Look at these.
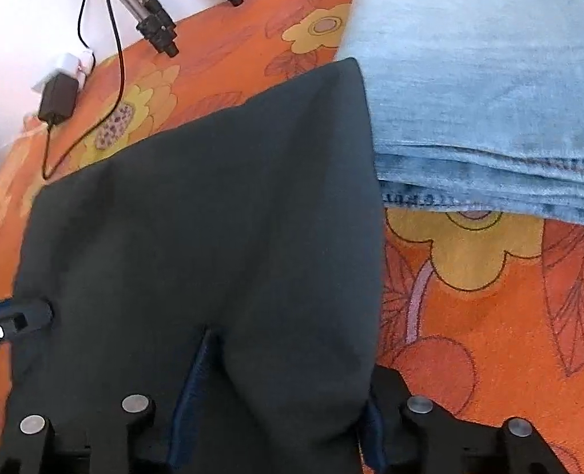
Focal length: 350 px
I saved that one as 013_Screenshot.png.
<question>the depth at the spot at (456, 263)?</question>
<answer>~0.120 metres.</answer>
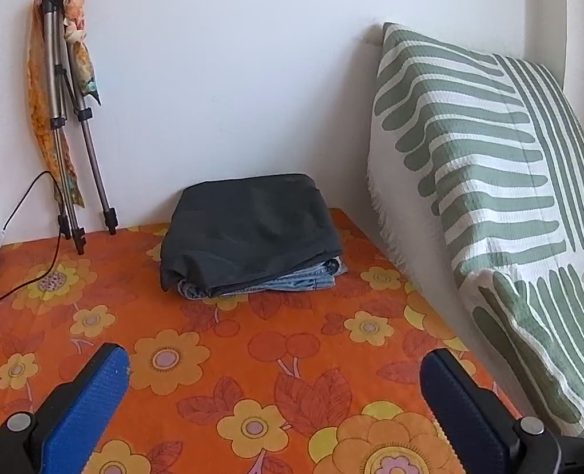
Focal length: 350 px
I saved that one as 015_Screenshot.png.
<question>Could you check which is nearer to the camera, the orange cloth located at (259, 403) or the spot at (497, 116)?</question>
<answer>The orange cloth located at (259, 403).</answer>
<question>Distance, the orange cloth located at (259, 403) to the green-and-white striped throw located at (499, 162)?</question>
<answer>~0.533 metres.</answer>
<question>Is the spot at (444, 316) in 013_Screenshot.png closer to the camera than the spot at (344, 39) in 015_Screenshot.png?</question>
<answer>Yep.</answer>
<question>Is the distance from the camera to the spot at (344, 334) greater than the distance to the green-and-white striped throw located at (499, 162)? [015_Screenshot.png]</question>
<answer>Nope.</answer>
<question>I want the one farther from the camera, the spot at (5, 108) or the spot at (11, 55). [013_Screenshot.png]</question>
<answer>The spot at (5, 108).</answer>
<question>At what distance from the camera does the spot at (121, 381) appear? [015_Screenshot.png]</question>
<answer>~0.098 metres.</answer>
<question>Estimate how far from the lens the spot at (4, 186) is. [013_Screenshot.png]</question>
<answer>~0.459 metres.</answer>
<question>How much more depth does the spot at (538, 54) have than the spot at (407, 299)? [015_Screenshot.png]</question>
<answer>~0.223 metres.</answer>
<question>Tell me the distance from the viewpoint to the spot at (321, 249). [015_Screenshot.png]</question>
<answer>~0.480 metres.</answer>
